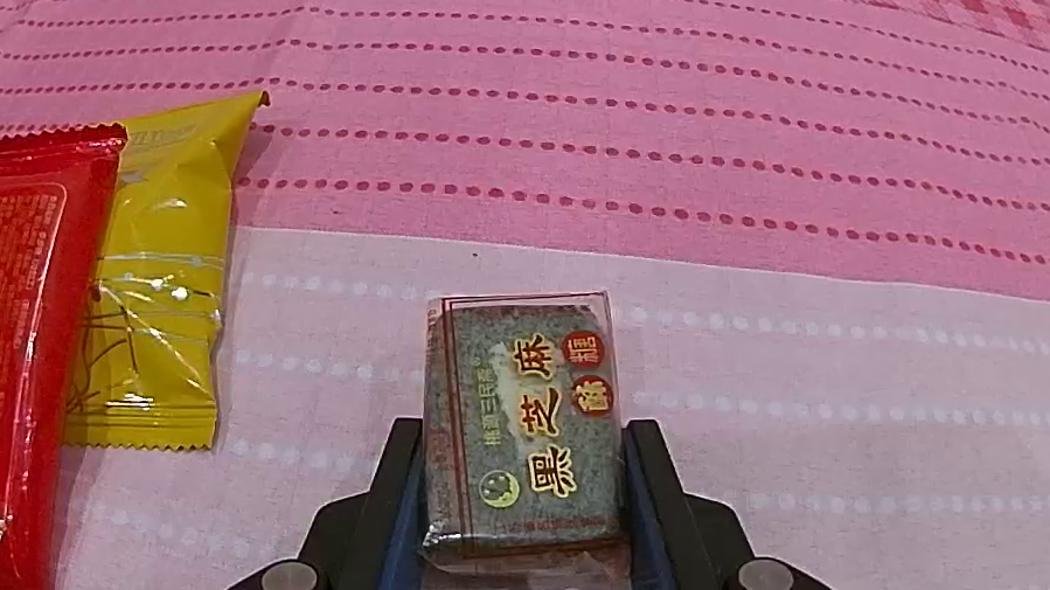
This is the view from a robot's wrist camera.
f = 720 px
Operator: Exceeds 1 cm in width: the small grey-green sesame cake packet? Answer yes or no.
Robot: Yes
